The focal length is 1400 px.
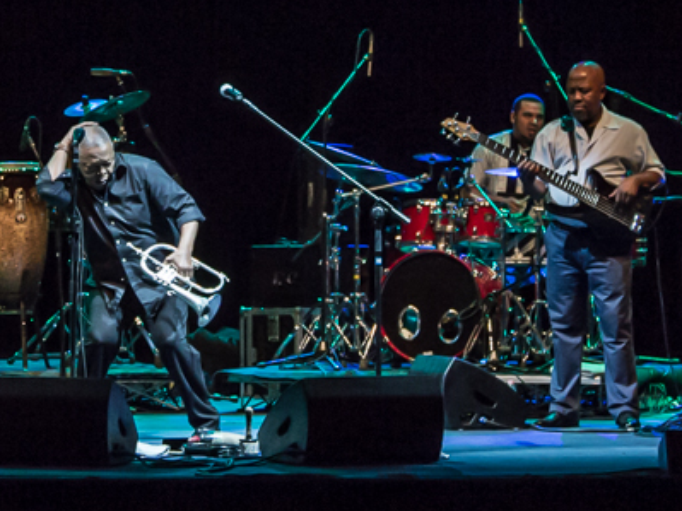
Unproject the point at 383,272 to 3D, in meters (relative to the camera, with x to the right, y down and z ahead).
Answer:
(0.31, 0.12, 10.32)

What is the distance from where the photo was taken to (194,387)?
794 cm

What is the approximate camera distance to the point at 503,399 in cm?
851

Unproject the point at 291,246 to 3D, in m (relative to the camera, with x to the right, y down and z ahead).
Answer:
(-0.38, -0.07, 10.75)

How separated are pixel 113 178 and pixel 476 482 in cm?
362

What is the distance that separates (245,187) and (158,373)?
3037mm

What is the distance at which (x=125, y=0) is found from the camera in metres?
11.6

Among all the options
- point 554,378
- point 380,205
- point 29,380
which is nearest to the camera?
point 29,380

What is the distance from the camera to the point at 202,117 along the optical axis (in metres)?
11.9

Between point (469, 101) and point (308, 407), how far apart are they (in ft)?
21.5

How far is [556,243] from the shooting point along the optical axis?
29.0ft

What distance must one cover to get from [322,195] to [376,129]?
4.84ft

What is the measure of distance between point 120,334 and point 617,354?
3.01 meters

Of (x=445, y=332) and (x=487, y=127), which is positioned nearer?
(x=445, y=332)

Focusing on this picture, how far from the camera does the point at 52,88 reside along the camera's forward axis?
456 inches

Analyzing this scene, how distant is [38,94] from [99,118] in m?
3.80

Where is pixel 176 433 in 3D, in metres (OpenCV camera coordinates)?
(-0.93, 1.01, 7.99)

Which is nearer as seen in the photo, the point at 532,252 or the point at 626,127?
the point at 626,127

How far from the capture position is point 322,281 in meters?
10.7

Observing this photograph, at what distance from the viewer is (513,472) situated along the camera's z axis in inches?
227

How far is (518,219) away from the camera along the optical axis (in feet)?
34.6

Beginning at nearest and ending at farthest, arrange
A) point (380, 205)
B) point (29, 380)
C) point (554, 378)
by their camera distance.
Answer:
point (29, 380), point (554, 378), point (380, 205)
